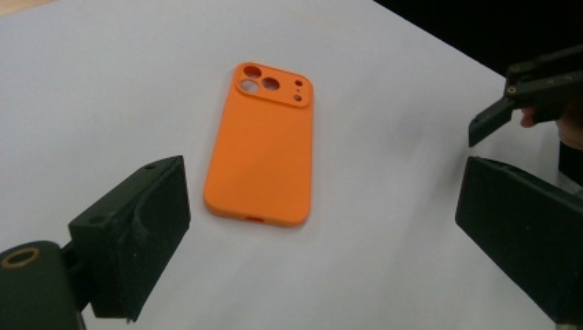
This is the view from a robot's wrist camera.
Please report the distance between the lens and the smooth orange phone case at [257, 186]. (Unit: centimeters) Return JSON.
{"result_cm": 21.2}
Determine whether the smooth orange phone case at [257, 186] is narrower than 20cm. Return JSON.
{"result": true}
